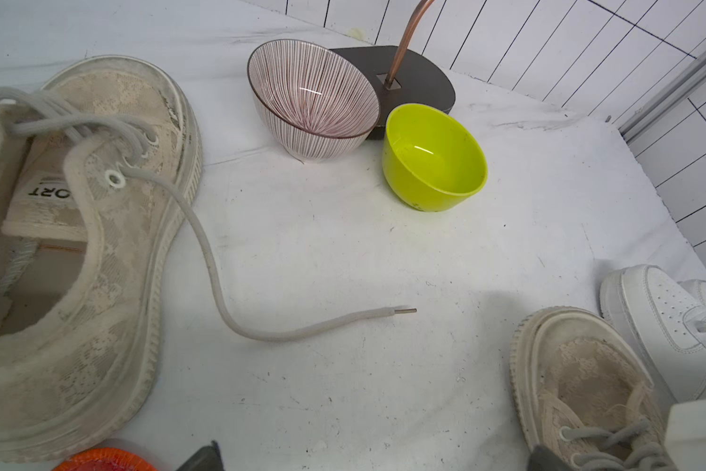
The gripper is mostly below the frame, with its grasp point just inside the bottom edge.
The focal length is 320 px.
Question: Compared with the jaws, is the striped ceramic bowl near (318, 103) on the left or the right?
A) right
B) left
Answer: B)

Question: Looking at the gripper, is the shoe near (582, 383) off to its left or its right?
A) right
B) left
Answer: A)

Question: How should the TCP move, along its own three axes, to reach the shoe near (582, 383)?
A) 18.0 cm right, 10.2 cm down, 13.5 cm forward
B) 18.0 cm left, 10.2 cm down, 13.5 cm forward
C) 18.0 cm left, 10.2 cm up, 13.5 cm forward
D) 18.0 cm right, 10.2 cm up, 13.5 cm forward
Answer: A)

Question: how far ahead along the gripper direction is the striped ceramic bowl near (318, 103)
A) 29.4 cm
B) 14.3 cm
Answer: A)

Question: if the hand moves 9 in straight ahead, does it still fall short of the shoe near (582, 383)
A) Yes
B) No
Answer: B)

